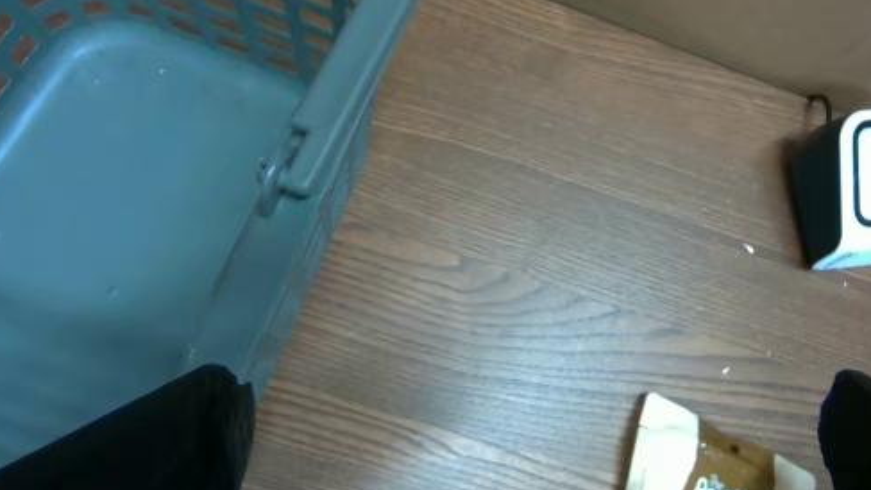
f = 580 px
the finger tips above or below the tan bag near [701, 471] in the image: above
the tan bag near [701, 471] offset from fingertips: 14 cm right / 31 cm down / 23 cm forward
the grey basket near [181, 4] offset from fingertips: 24 cm left / 1 cm up / 35 cm forward
